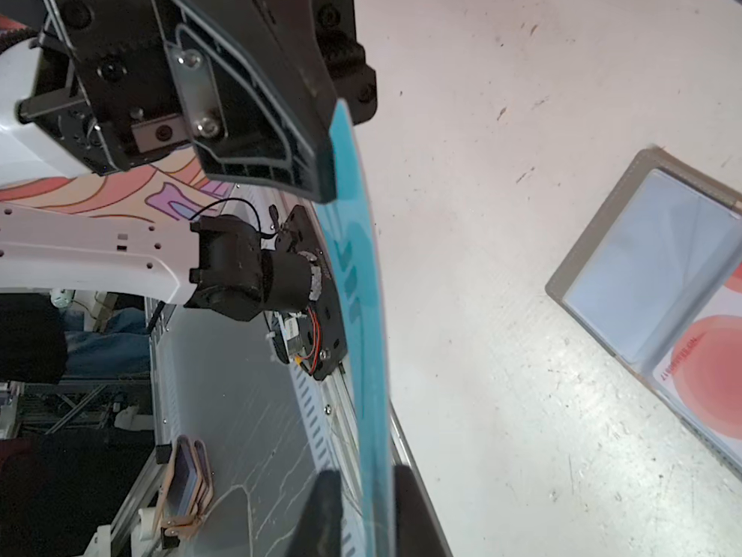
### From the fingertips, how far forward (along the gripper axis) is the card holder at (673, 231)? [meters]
Approx. 0.180 meters.

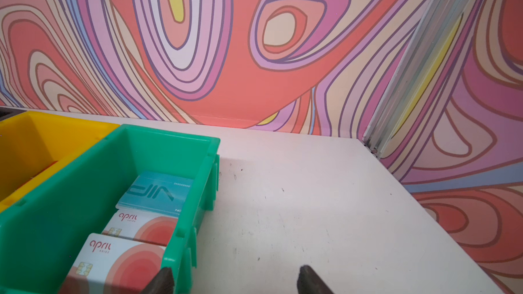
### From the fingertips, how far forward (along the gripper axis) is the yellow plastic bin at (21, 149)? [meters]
Approx. 0.151 meters.

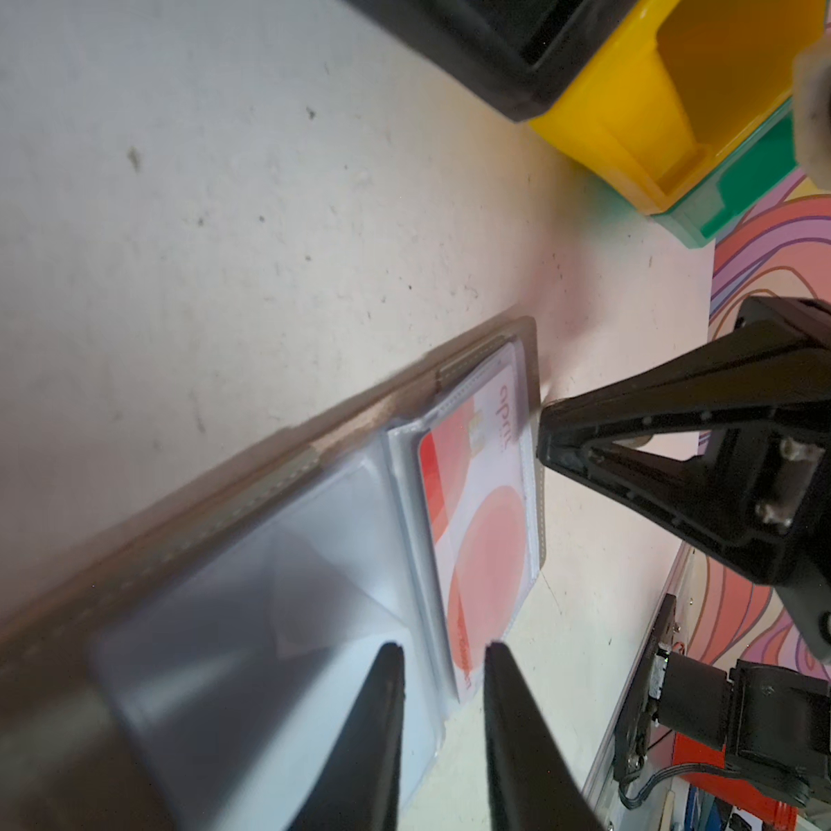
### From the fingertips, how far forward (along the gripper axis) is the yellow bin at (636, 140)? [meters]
Approx. 0.095 meters.

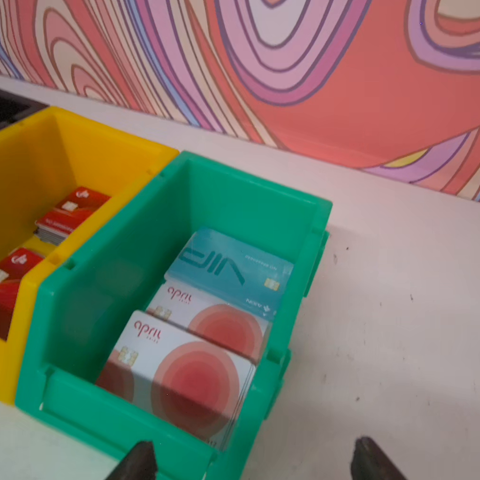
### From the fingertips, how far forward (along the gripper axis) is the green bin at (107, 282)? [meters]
Approx. 0.104 meters.

